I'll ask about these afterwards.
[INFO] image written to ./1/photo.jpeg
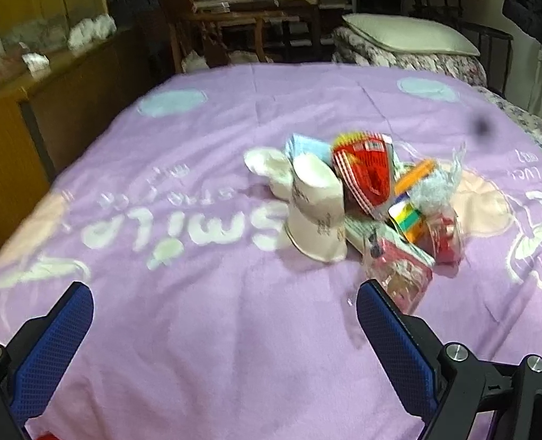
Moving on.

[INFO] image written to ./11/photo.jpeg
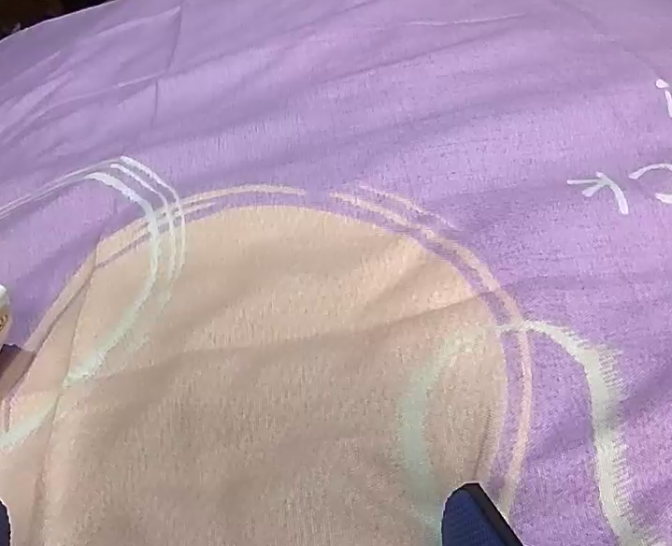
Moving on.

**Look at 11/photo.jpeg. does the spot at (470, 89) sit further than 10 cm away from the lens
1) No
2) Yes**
2

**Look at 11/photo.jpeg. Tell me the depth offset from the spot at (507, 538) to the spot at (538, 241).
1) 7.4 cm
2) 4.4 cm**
1

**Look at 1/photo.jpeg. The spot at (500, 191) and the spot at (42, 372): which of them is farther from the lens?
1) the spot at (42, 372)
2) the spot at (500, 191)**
2

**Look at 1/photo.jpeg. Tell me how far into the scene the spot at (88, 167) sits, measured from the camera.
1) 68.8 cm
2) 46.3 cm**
2

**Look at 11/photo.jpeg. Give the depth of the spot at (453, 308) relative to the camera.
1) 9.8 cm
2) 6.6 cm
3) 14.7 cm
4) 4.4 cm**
3

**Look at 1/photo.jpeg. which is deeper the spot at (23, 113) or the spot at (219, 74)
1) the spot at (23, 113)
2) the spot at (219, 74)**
2

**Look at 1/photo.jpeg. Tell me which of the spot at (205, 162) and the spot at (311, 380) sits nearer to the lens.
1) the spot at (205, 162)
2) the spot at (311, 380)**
2

